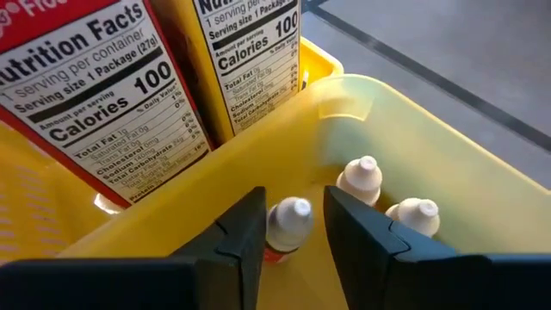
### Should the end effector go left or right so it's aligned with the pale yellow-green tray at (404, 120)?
right

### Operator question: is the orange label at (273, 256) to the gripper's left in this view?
yes

